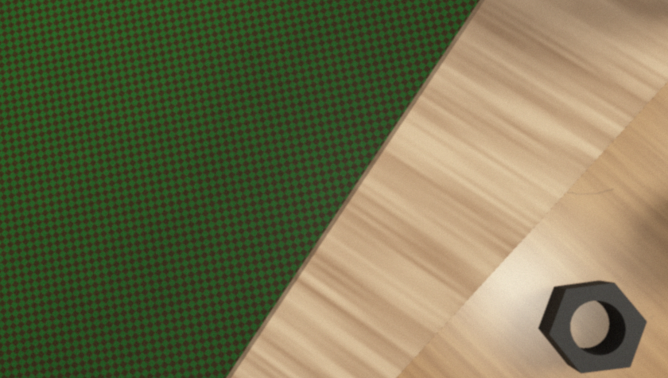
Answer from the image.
Of the two, point x=214, y=79 and point x=467, y=204, the farther is point x=214, y=79.
Of the two, point x=49, y=47 and the nut at x=617, y=334, the farther is point x=49, y=47.
Of the two, point x=382, y=114 and point x=504, y=157, the farther is point x=382, y=114.
Point x=538, y=9 is at a depth of 26.3 centimeters.
The estimated depth of point x=436, y=231 from the camera is 25.8 centimeters.
The direct distance between the nut at x=617, y=334 and point x=214, y=79 works out to 85.2 centimeters.
The Euclidean distance from point x=467, y=204 to point x=382, y=114 measures 72.3 centimeters.
